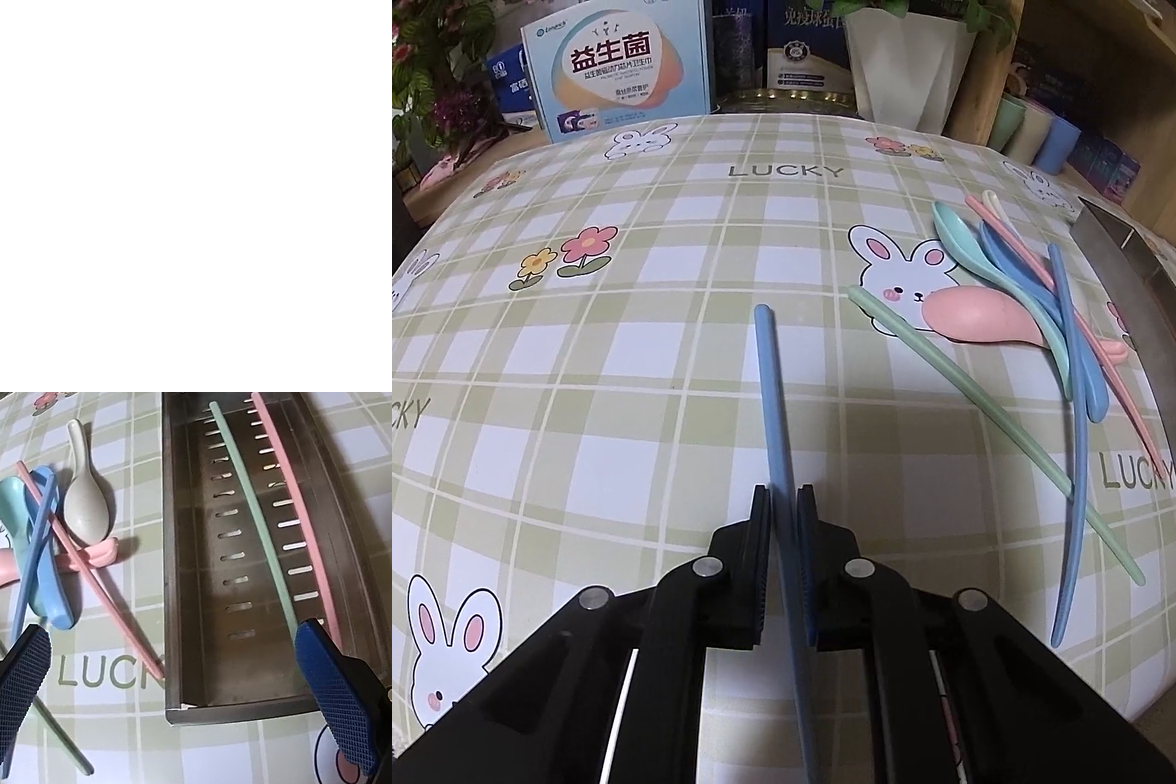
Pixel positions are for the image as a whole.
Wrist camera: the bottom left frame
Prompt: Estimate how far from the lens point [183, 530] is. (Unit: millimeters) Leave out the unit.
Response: 188

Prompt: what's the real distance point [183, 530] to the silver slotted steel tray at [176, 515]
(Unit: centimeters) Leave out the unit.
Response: 1.1

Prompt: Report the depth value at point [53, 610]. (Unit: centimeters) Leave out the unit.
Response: 20.8

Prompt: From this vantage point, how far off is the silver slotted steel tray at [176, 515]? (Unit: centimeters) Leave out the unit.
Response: 18.0

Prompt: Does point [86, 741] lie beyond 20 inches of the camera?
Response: No

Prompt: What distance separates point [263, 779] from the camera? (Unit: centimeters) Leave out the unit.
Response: 15.1

